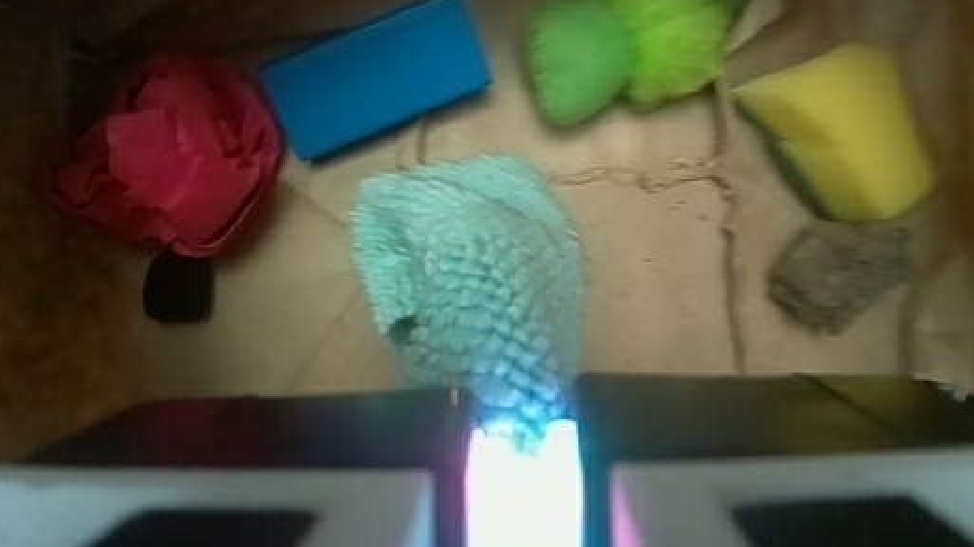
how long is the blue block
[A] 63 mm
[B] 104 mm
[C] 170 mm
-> A
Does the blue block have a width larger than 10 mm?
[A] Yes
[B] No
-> A
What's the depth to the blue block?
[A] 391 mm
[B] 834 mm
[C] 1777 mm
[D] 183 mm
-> D
